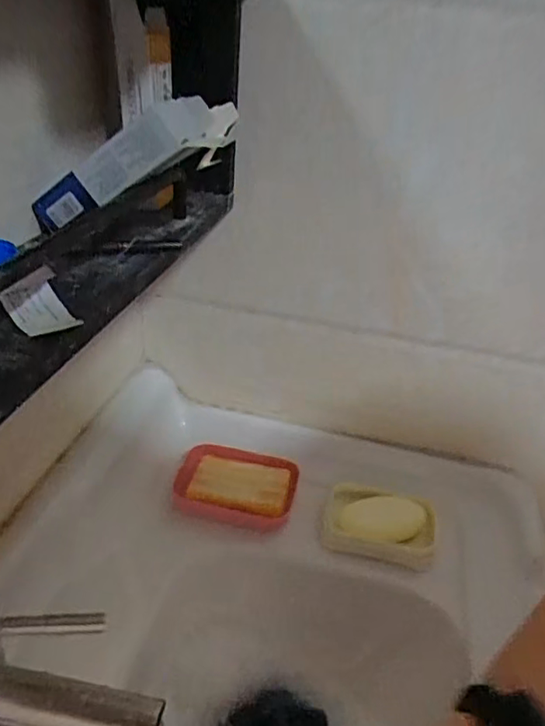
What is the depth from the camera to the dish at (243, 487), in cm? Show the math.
Edges: (176, 474), (294, 500)
Actual span across the line of sight: about 13.2 cm
Span in pixels = sqrt((294 - 176)^2 + (500 - 474)^2) = 121 px
Focal length: about 570 px
Distance from the camera = focal length * actual span / span in pixels = 570 * 13.2 / 121 = 62.2 cm
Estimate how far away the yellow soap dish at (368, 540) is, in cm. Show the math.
Edges: (323, 514), (435, 538)
Actual span across the line of sight: about 12.2 cm
Span in pixels = sqrt((435 - 323)^2 + (538 - 514)^2) = 115 px
Distance from the camera = focal length * actual span / span in pixels = 570 * 12.2 / 115 = 60.5 cm
